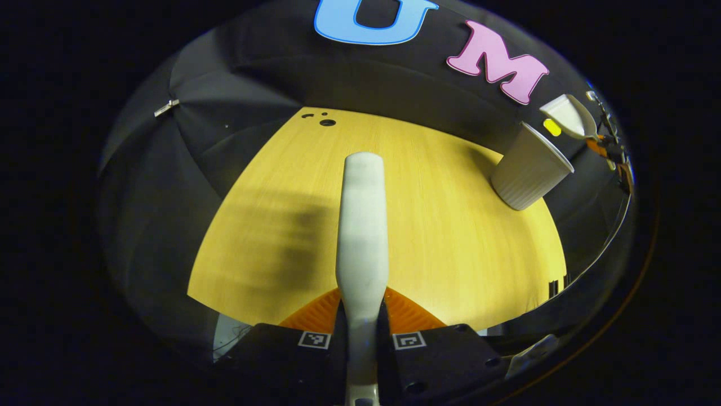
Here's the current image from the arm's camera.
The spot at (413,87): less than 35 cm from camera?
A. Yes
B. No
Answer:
B
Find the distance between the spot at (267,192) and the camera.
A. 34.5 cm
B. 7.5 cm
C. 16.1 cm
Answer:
A
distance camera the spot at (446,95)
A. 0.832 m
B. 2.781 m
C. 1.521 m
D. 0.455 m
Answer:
D
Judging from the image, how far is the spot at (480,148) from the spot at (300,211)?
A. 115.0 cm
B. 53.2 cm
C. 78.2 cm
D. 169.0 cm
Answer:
C
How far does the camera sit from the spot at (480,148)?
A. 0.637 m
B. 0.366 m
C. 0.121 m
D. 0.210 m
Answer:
A
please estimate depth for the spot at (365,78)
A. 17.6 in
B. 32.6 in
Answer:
A
